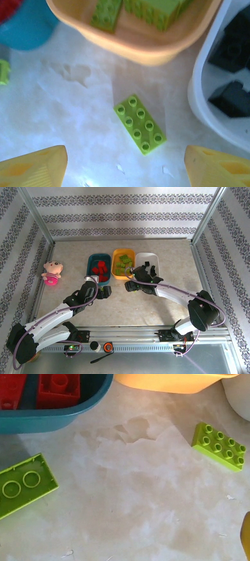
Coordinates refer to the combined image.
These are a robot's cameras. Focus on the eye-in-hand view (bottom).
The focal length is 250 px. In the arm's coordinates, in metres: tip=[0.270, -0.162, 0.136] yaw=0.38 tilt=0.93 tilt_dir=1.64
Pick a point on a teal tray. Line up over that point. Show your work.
Teal tray: at (9, 422)
Where the gripper would land: (55, 532)
Error right in the image ≈ -0.047 m
Error up in the image ≈ 0.064 m
Image right, in the arm's axes = (cos(yaw), sin(yaw)) = (cos(0.38), sin(0.38)) = (0.929, 0.371)
Image up, in the arm's axes = (-sin(yaw), cos(yaw)) = (-0.371, 0.929)
Move = error right · image right + error up · image up = -0.047 · (0.929, 0.371) + 0.064 · (-0.371, 0.929) = (-0.067, 0.042) m
New position = tip + move = (0.270, -0.162) + (-0.067, 0.042) = (0.203, -0.120) m
Length of the move = √((-0.067)² + 0.042²) = 0.079 m
Lined up already (within 0.02 m)? 0.079 ≥ 0.02, so no
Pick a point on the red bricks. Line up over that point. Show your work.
Red bricks: at (3, 375)
Where the gripper would land: (55, 532)
Error right in the image ≈ -0.059 m
Error up in the image ≈ 0.118 m
Image right, in the arm's axes = (cos(yaw), sin(yaw)) = (cos(0.38), sin(0.38)) = (0.929, 0.371)
Image up, in the arm's axes = (-sin(yaw), cos(yaw)) = (-0.371, 0.929)
Move = error right · image right + error up · image up = -0.059 · (0.929, 0.371) + 0.118 · (-0.371, 0.929) = (-0.099, 0.088) m
New position = tip + move = (0.270, -0.162) + (-0.099, 0.088) = (0.171, -0.074) m
Length of the move = √((-0.099)² + 0.088²) = 0.132 m
Lined up already (within 0.02 m)? 0.132 ≥ 0.02, so no
